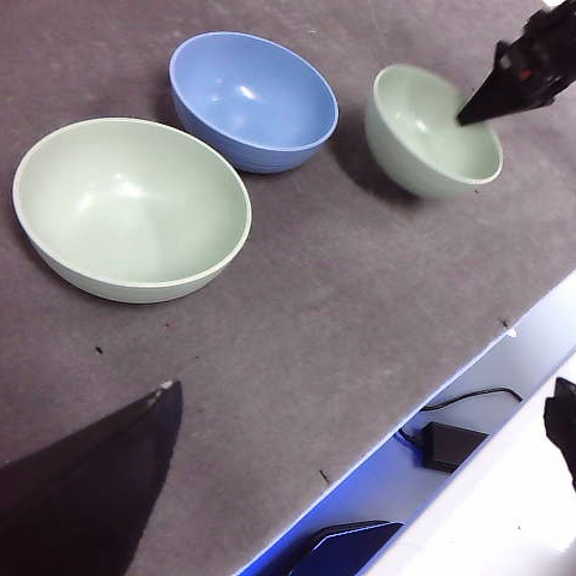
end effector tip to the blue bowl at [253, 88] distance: 44 centimeters
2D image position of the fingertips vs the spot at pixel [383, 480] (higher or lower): higher
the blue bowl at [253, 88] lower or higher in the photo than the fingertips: higher
